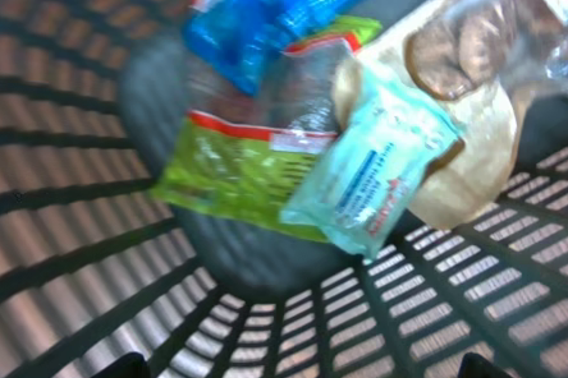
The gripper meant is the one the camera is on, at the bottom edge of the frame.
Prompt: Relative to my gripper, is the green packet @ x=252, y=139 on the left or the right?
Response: left

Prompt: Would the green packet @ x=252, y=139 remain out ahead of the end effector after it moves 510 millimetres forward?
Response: no

